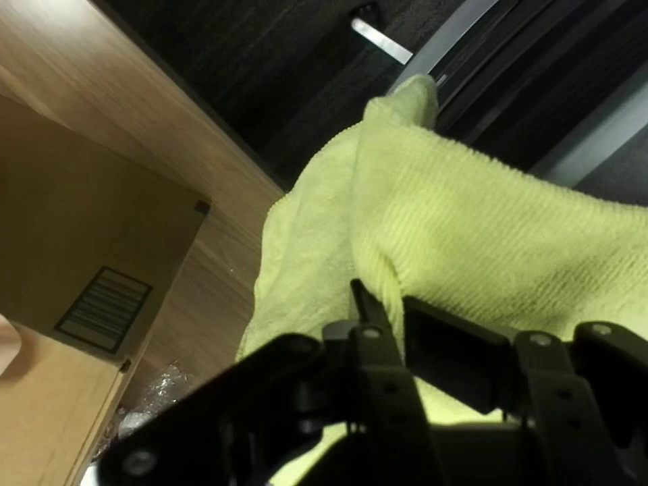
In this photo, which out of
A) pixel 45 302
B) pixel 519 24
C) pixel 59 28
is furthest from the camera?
pixel 519 24

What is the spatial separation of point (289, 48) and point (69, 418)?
1.00 meters

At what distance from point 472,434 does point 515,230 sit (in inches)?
2.94

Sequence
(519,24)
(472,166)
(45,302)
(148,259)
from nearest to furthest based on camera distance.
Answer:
(472,166) < (45,302) < (148,259) < (519,24)

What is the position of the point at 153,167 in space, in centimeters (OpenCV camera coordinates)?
(-17.4, -7.8, 49.6)

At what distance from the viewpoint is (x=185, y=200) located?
0.48m

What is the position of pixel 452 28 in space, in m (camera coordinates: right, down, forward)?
(0.161, -0.272, 0.638)

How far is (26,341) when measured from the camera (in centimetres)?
27.0

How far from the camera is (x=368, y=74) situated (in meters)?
1.15

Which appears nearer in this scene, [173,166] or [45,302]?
[45,302]

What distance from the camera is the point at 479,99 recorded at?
567 mm

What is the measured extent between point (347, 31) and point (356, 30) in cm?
8.0

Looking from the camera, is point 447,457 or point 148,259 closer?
point 447,457

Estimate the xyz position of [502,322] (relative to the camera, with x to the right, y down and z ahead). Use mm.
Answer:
(56, 25, 160)

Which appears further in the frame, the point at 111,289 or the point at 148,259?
the point at 148,259

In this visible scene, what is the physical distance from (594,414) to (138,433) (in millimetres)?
82

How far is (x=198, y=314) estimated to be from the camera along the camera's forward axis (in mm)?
577

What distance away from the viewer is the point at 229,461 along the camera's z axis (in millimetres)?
94

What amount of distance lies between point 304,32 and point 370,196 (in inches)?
41.69

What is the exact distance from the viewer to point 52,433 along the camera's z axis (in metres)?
0.30

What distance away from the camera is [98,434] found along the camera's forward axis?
0.31m

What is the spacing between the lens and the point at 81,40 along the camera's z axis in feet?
1.45

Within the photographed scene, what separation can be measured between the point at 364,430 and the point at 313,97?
45.30 inches
